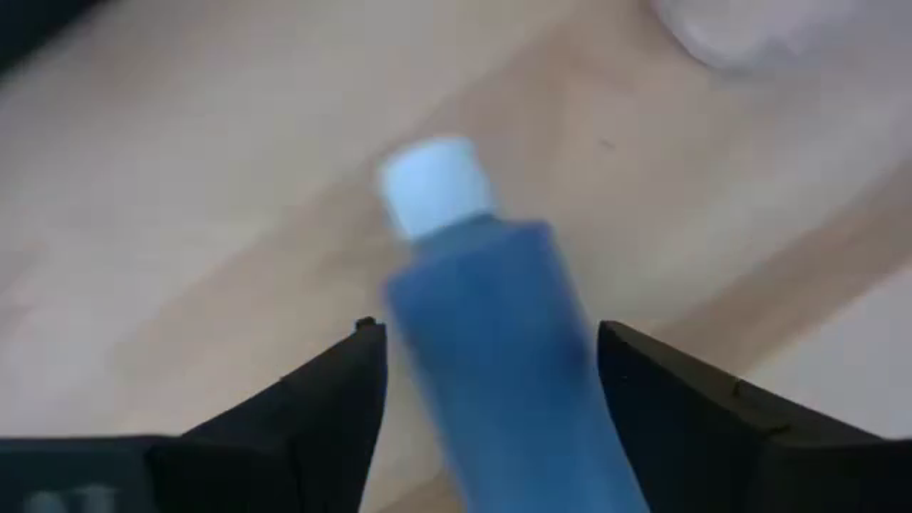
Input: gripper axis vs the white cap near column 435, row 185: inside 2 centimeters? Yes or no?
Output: No
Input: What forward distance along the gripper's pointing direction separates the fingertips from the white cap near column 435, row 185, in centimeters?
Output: The white cap near column 435, row 185: 1.4 centimeters.
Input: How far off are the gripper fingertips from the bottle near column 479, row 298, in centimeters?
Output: I'd put it at 1.5 centimeters.
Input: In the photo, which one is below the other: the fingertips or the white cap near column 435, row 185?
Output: The fingertips appear below the white cap near column 435, row 185 in the photo.
